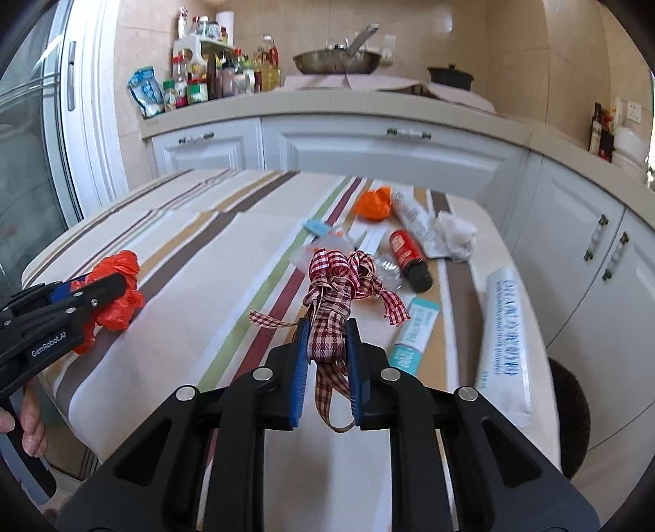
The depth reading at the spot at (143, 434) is 4.3 cm.
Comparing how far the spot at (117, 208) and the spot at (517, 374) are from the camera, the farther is the spot at (117, 208).
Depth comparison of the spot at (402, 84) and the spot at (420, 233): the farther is the spot at (402, 84).
